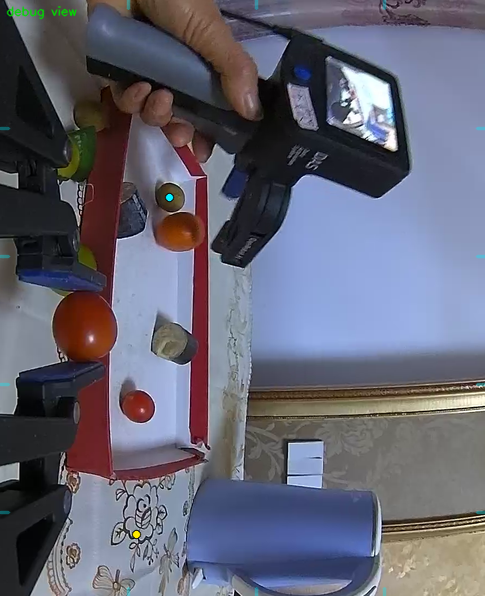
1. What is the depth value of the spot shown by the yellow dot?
around 12.2 in
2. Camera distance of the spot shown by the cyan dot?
around 15.9 in
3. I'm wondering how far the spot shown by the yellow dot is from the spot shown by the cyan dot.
around 12.9 in
